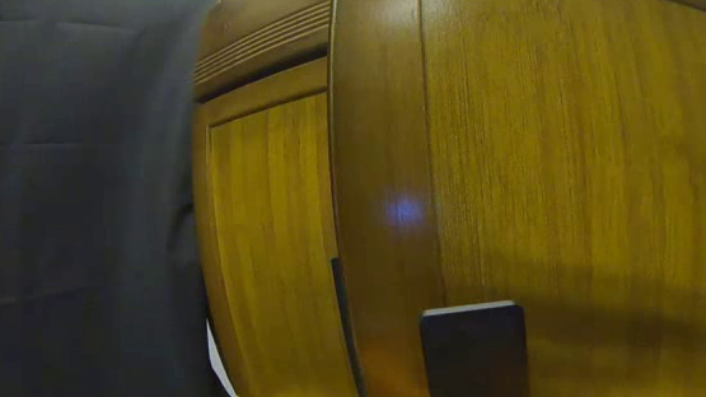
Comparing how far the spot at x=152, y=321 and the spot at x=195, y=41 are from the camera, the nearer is the spot at x=152, y=321.
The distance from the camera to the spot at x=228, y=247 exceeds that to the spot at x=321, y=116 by 6.8 cm.
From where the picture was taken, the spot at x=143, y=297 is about 81.0 cm away.
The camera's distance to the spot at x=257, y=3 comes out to 42.2 cm.
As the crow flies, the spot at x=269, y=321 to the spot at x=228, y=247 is 10.0 cm.
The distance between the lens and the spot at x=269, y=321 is 41.6 cm.
